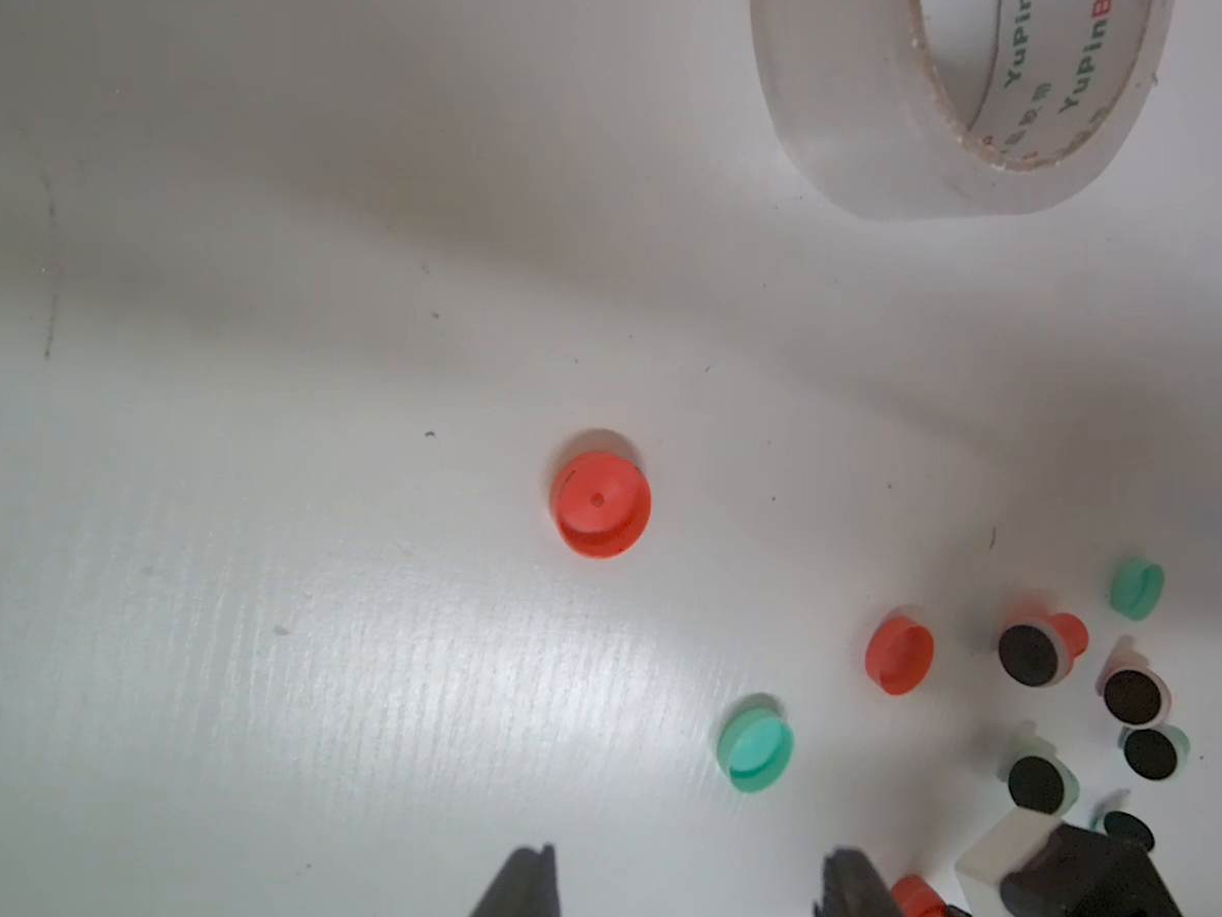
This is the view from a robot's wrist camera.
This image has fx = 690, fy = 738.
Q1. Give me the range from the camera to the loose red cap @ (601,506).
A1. approximately 7.3 in

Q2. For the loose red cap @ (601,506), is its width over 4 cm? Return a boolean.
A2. false

